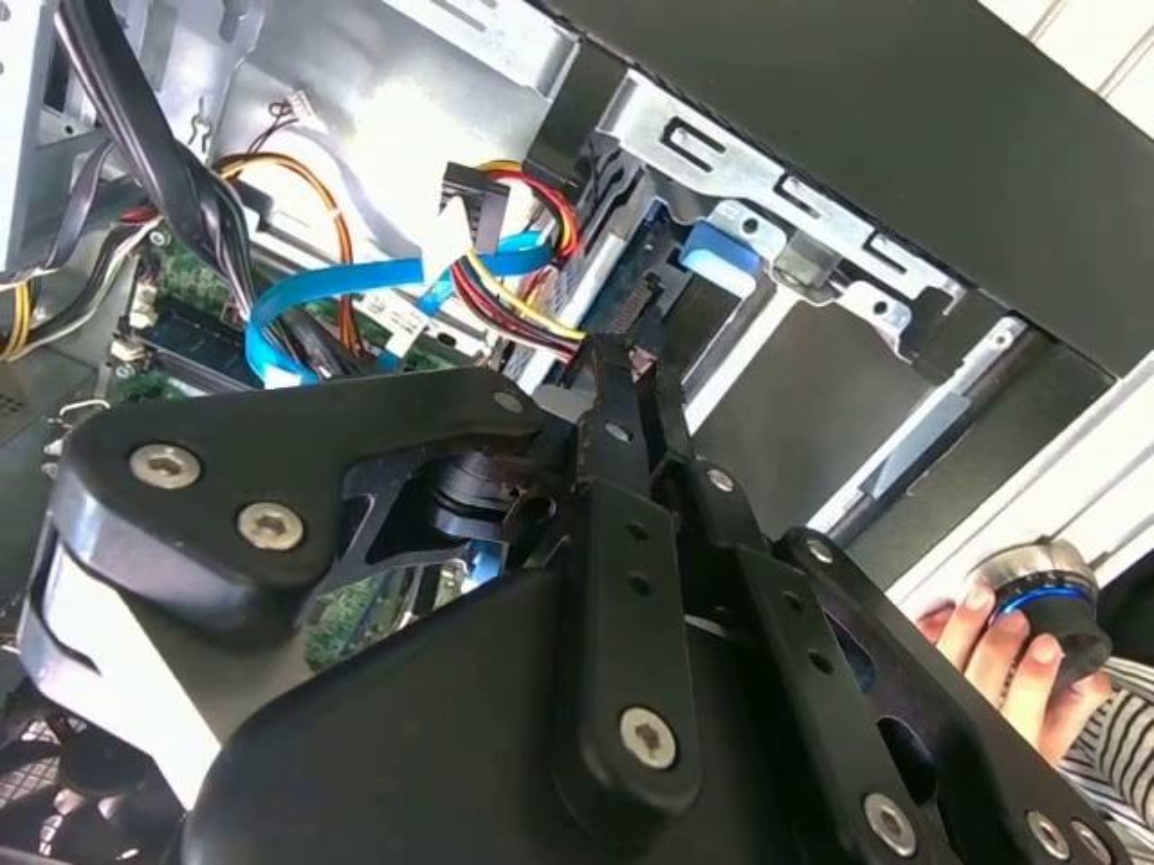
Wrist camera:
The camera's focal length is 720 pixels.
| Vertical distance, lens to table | 31.2 centimetres |
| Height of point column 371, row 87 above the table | 0.0 centimetres |
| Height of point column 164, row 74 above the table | 5.8 centimetres |
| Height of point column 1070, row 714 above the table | 5.1 centimetres |
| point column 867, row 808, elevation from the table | 27.3 centimetres |
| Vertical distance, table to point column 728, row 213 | 16.1 centimetres |
